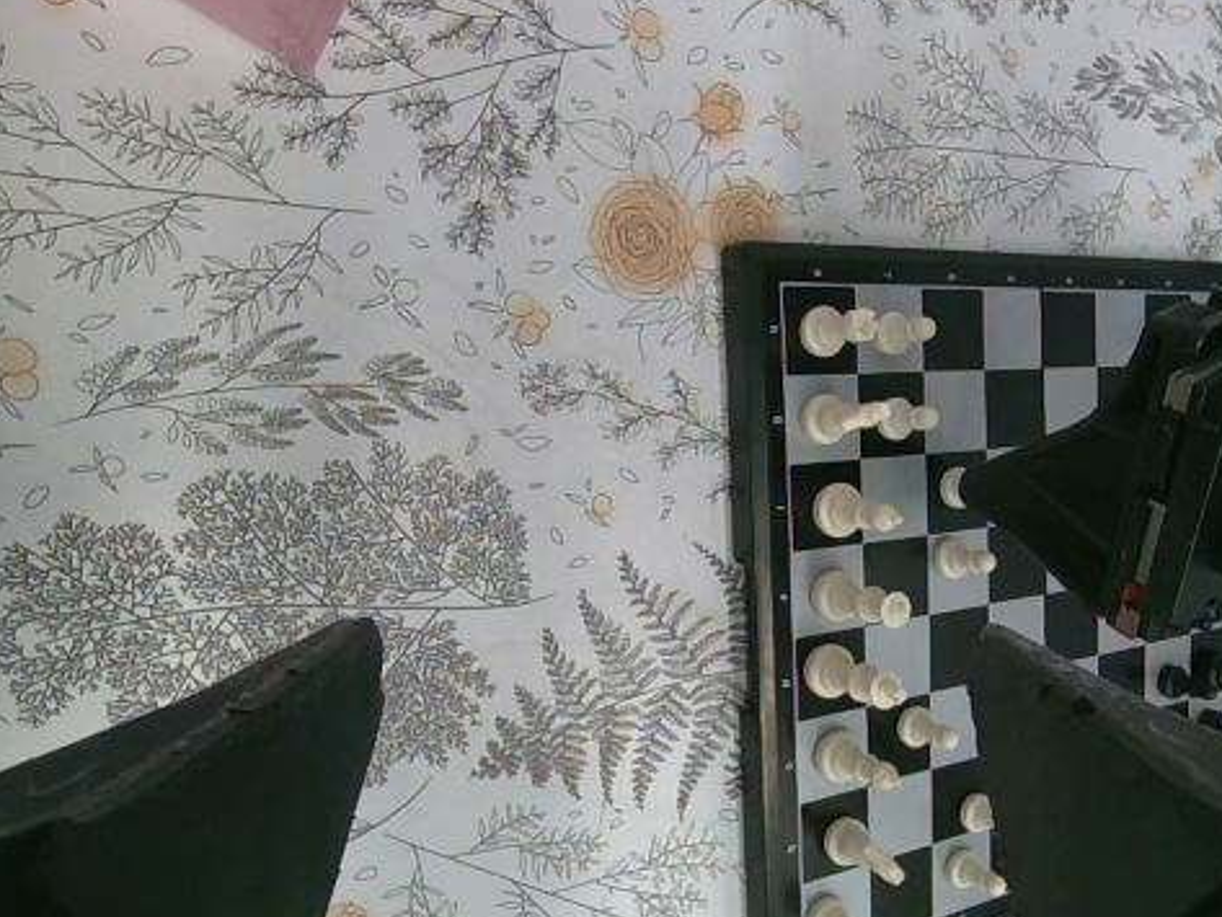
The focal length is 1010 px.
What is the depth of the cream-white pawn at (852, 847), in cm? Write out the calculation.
Actual span ≈ 3.2 cm
Endpoints: (831, 826), (888, 883)
Apparent span = √((888 - 831)² + (883 - 826)²) = 81 px
Depth = focal length · actual span / apparent span = 1010 · 3.2 / 81 = 39.9 cm
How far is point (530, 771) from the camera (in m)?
0.342
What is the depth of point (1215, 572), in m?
0.292
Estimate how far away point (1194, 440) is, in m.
0.267
